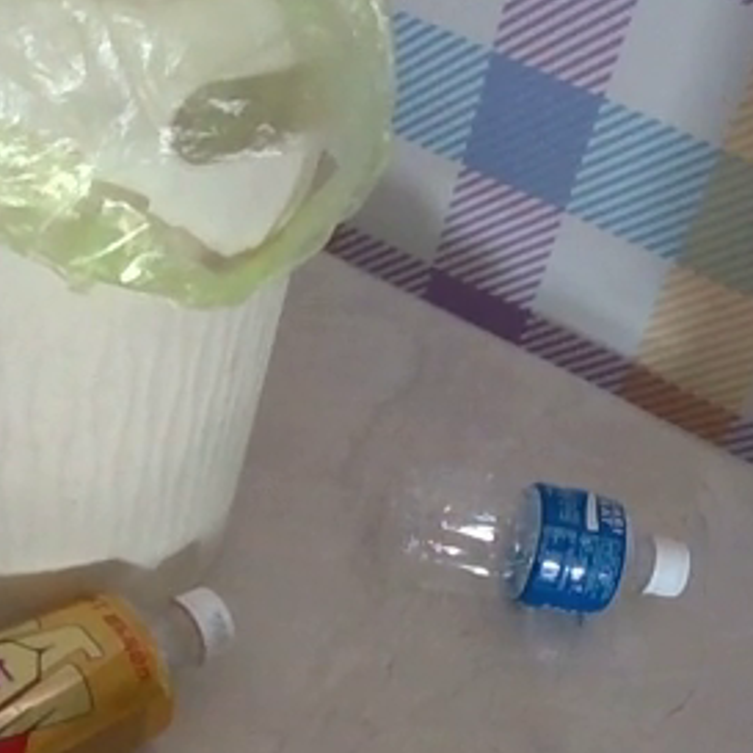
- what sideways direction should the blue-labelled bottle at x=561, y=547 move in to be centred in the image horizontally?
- left
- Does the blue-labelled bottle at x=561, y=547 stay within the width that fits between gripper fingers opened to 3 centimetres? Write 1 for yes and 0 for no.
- 0
